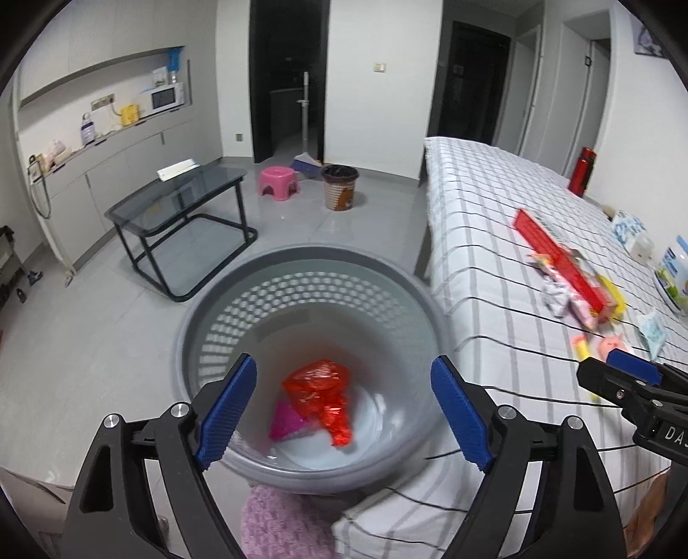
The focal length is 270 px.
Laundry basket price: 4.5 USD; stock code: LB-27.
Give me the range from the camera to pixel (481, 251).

Looks like 0.29 m.

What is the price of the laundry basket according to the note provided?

The price of the laundry basket is 4.5 USD.

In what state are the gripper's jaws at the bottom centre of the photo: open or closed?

Open

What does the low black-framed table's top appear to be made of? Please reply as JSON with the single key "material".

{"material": "glass"}

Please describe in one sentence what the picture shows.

The picture shows a gripper positioned over a large grey basket holding a red plastic item and a pink item, beside a table with a checked cloth in a room with a low table, a stool and a microwave.

